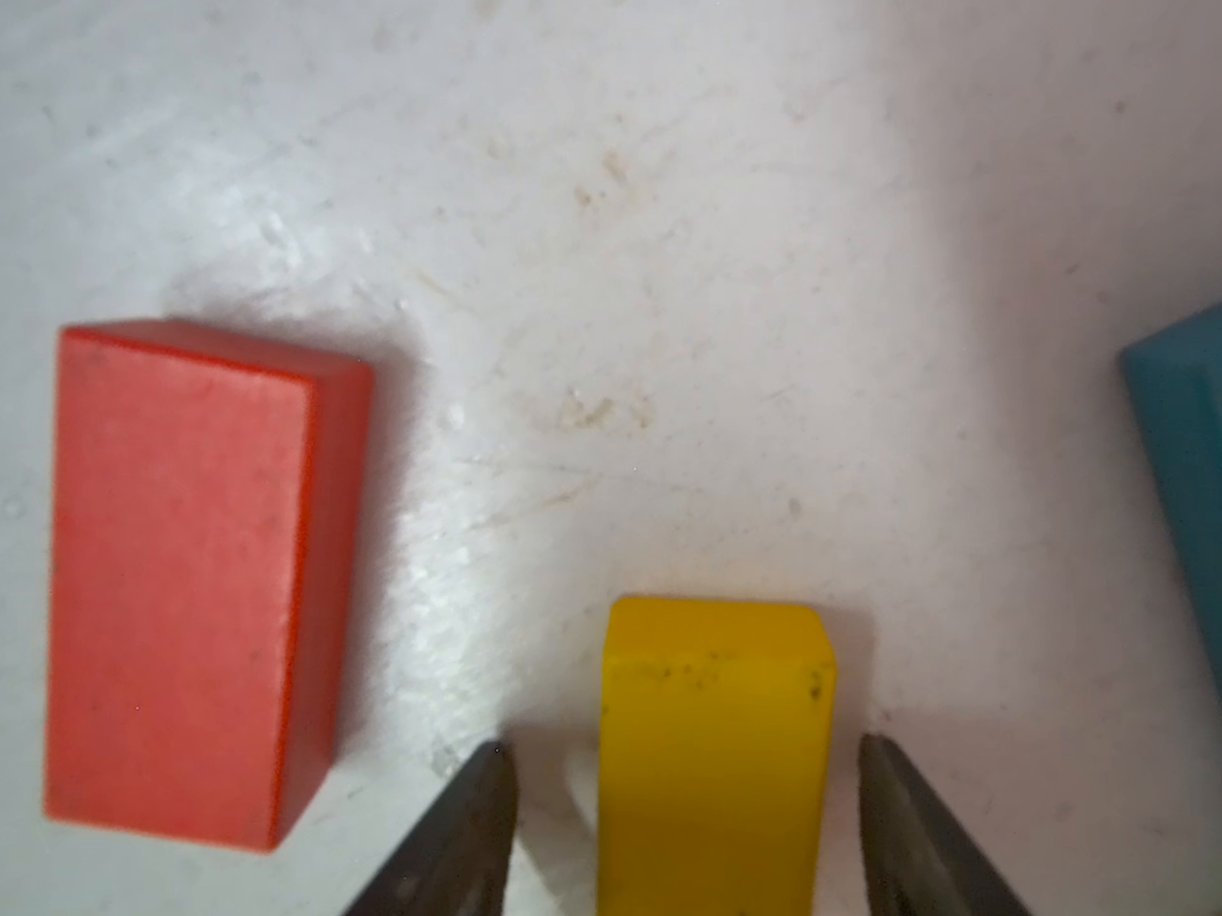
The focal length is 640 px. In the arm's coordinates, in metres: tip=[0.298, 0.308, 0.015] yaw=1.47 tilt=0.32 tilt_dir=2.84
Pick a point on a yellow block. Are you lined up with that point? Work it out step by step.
Yellow block: at (720, 676)
Where the gripper would land: (705, 778)
Error right in the picture ~ 0.002 m
Error up in the picture ~ 0.022 m
Picture right, in the arm's axes = (cos(yaw), sin(yaw)) = (cos(1.47), sin(1.47)) = (0.101, 0.995)
Picture up, in the arm's axes = (-sin(yaw), cos(yaw)) = (-0.995, 0.101)
Move = error right * picture right + error up * picture up = 0.002 * (0.101, 0.995) + 0.022 * (-0.995, 0.101) = (-0.022, 0.004) m
Goal = tip + move = (0.298, 0.308) + (-0.022, 0.004) = (0.276, 0.312) m
Length of the move = sqrt((-0.022)**2 + 0.004**2) = 0.022 m
Lined up (within 0.02 m)? 0.022 >= 0.02, so no
